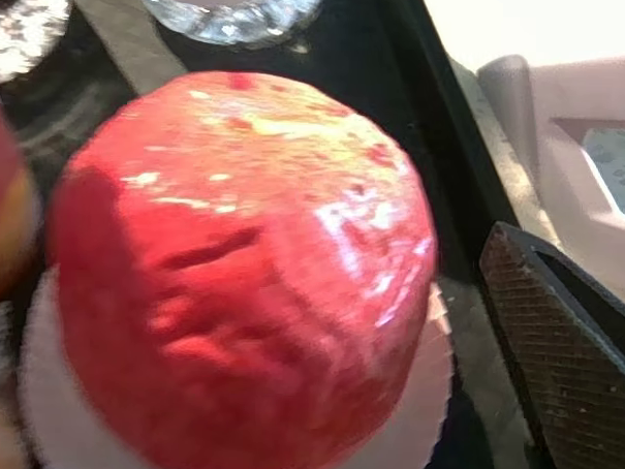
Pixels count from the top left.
Q: Measure point [557, 223] to point [572, 186], straight line.
A) 0.065 m
B) 0.014 m
C) 0.030 m
A: B
Q: Identify the one closer to the camera: point [485, 206] or point [245, 43].
A) point [485, 206]
B) point [245, 43]
A: A
Q: Estimate how far from the lens point [552, 185] is.
A) 0.199 m
B) 0.096 m
A: A
Q: Find the depth of point [557, 223].
A) 0.096 m
B) 0.139 m
C) 0.201 m
D) 0.066 m
A: C
